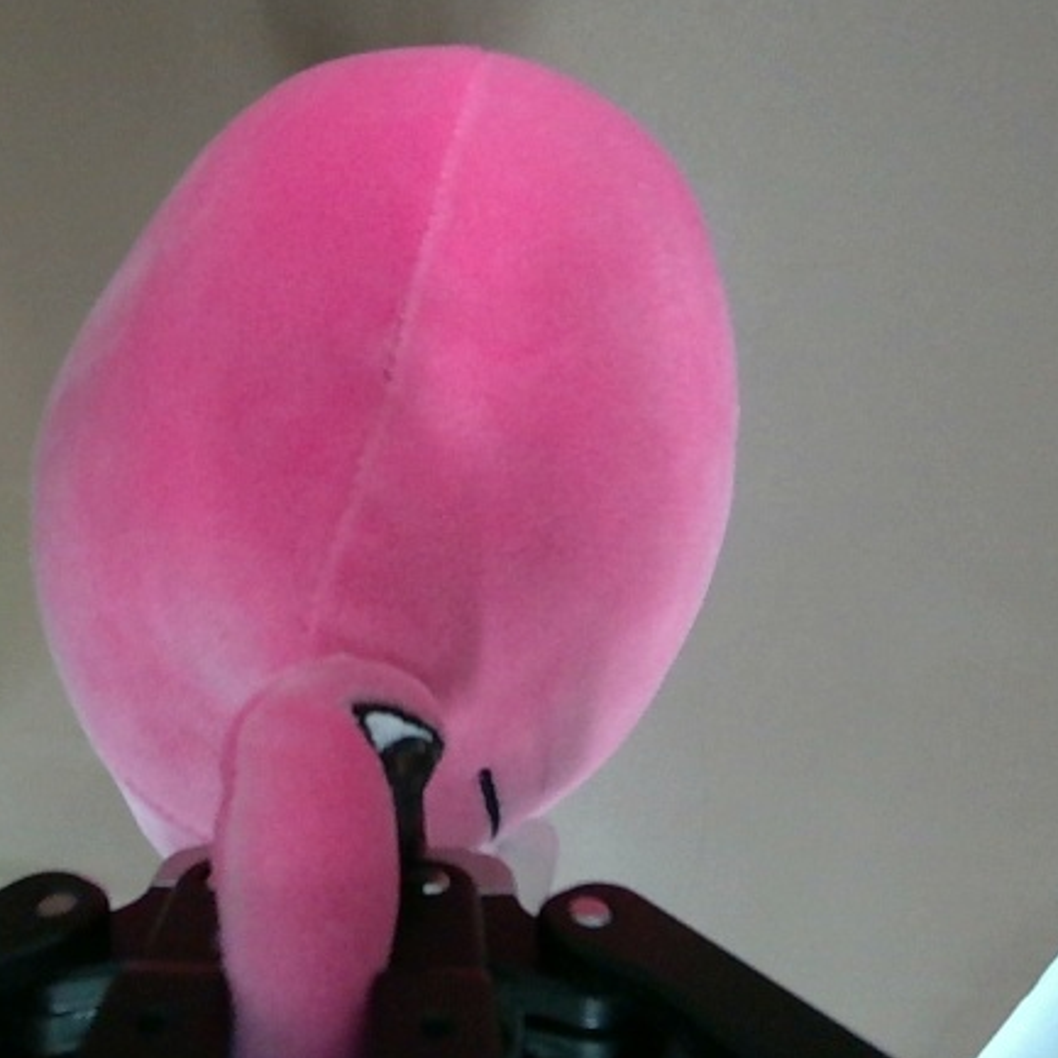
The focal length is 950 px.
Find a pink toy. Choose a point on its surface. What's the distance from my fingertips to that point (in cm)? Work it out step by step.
Where the fingertips would meet: at (351, 852), depth ~ 16.4 cm
Pink toy: at (389, 436), depth ~ 14.7 cm
Ahead = object depth - fingertip depth = 14.7 - 16.4 = -1.7 cm
Right of the fingertips ~ 0.7 cm
Down from the fingertips ~ -7.1 cm
Straight-line distance = sqrt(ahead**2 + right**2 + down**2) = sqrt((-1.7)**2 + 0.7**2 + (-7.1)**2) = 7.3 cm
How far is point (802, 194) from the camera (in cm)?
40.8
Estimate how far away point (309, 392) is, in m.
0.15
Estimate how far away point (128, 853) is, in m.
0.83
